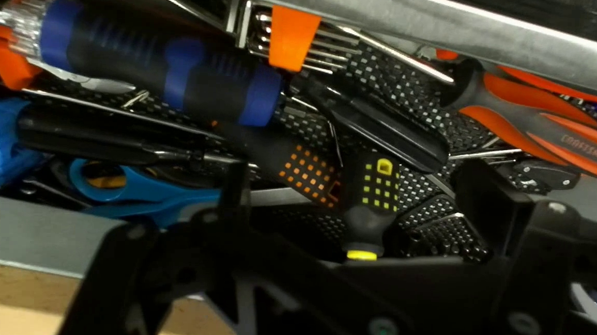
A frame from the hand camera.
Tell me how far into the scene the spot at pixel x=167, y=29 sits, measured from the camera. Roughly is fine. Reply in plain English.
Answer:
The estimated depth of the spot at pixel x=167, y=29 from the camera is 210 mm.
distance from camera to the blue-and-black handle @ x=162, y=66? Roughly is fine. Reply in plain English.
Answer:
From the lens, the blue-and-black handle @ x=162, y=66 is about 199 mm away.
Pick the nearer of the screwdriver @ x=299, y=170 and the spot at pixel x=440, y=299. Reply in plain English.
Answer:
When the screwdriver @ x=299, y=170 and the spot at pixel x=440, y=299 are compared by distance to the camera, the closer is the spot at pixel x=440, y=299.
